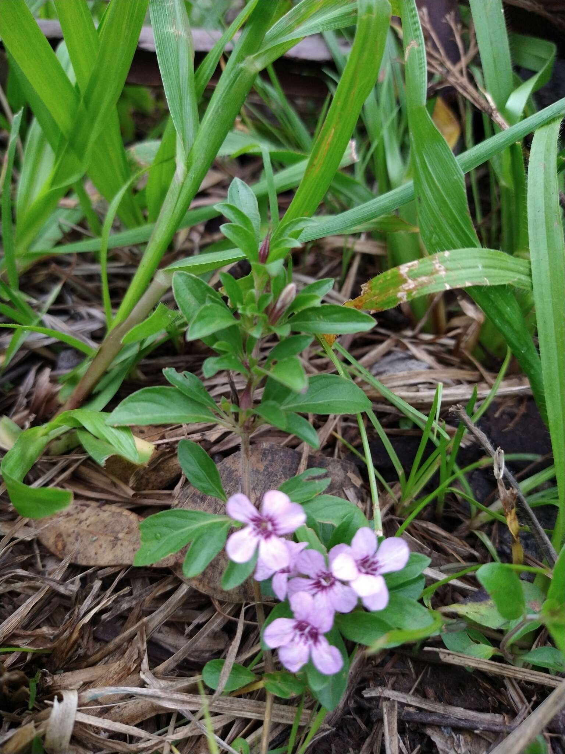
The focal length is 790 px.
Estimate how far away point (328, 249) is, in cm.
32.1
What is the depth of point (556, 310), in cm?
23.3
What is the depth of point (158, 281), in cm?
26.2
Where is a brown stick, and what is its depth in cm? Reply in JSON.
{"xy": [514, 484], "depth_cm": 22.8}
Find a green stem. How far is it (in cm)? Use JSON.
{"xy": [363, 440], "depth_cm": 24.2}
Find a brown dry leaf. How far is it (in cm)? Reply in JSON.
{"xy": [122, 524], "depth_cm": 24.6}
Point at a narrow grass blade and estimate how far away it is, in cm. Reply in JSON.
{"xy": [442, 276], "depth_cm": 23.5}
